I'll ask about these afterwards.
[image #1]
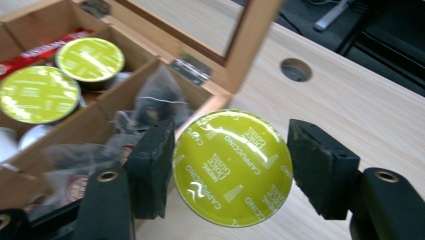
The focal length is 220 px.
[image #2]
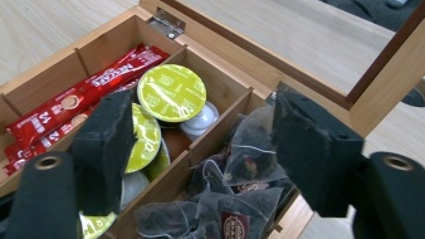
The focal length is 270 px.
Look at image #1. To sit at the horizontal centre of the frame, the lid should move right.
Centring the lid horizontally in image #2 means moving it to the left.
